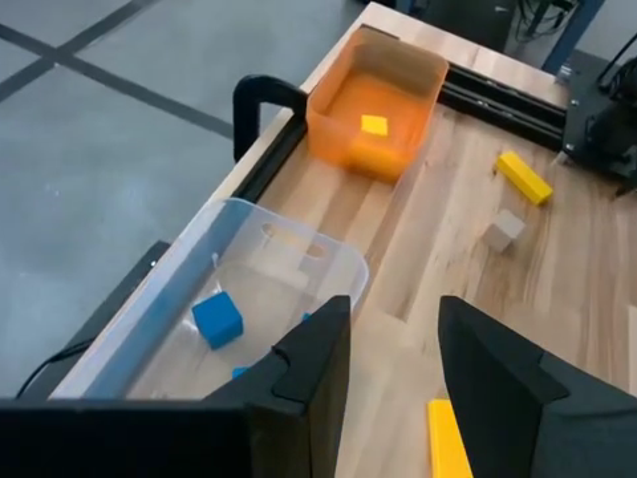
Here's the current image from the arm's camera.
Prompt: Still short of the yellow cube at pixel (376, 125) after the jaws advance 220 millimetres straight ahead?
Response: yes

